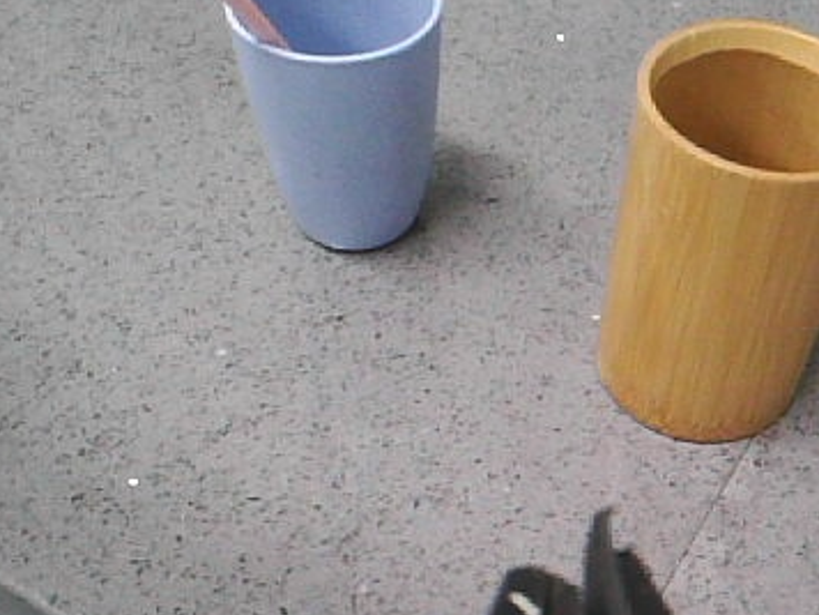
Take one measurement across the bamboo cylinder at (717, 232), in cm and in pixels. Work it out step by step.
Physical span ≈ 14.7 cm
Edges: (646, 423), (793, 31)
Apparent span = √((793 − 646)² + (423 − 31)²) = 419 px
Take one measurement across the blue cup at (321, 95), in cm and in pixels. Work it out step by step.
Physical span ≈ 6.8 cm
Edges: (249, 95), (435, 95)
Apparent span = 435 − 249 = 186 px
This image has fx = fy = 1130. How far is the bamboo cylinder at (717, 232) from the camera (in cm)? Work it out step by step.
Distance = focal length × physical span ÷ apparent span = 1130 × 14.7 ÷ 419 = 39.6 cm
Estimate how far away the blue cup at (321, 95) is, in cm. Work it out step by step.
Distance = focal length × physical span ÷ apparent span = 1130 × 6.8 ÷ 186 = 41.3 cm
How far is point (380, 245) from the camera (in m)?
0.481
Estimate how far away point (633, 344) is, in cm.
40.4
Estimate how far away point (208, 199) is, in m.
0.494
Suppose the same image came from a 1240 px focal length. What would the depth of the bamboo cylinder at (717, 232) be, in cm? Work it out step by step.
Distance = focal length × physical span ÷ apparent span = 1240 × 14.7 ÷ 419 = 43.5 cm
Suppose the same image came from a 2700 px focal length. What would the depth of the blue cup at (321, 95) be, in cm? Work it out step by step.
Distance = focal length × physical span ÷ apparent span = 2700 × 6.8 ÷ 186 = 98.7 cm
